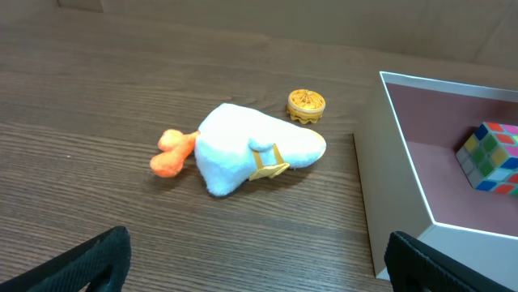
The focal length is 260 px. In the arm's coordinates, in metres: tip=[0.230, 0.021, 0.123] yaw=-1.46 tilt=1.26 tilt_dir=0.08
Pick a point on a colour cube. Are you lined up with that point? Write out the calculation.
Colour cube: at (486, 155)
Where the gripper would land if lowered straight down: below the image
Error right in the image ~ 0.262 m
Error up in the image ~ 0.157 m
Image right, in the arm's axes = (cos(yaw), sin(yaw)) = (cos(-1.46), sin(-1.46)) = (0.111, -0.994)
Image up, in the arm's axes = (-sin(yaw), cos(yaw)) = (0.994, 0.111)
Move = error right * image right + error up * image up = 0.262 * (0.111, -0.994) + 0.157 * (0.994, 0.111) = (0.185, -0.243) m
Target = tip + move = (0.230, 0.021) + (0.185, -0.243) = (0.415, -0.222) m
Length of the move = sqrt(0.185**2 + (-0.243)**2) = 0.305 m
Lined up (within 0.02 m)? 0.305 >= 0.02, so no
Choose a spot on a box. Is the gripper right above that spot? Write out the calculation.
Box: at (423, 113)
Where the gripper would land if lowered straight down: below the image
Error right in the image ~ 0.216 m
Error up in the image ~ 0.221 m
Image right, in the arm's axes = (cos(yaw), sin(yaw)) = (cos(-1.46), sin(-1.46)) = (0.111, -0.994)
Image up, in the arm's axes = (-sin(yaw), cos(yaw)) = (0.994, 0.111)
Move = error right * image right + error up * image up = 0.216 * (0.111, -0.994) + 0.221 * (0.994, 0.111) = (0.244, -0.190) m
Target = tip + move = (0.230, 0.021) + (0.244, -0.190) = (0.474, -0.169) m
Length of the move = sqrt(0.244**2 + (-0.190)**2) = 0.309 m
Lined up (within 0.02 m)? 0.309 >= 0.02, so no
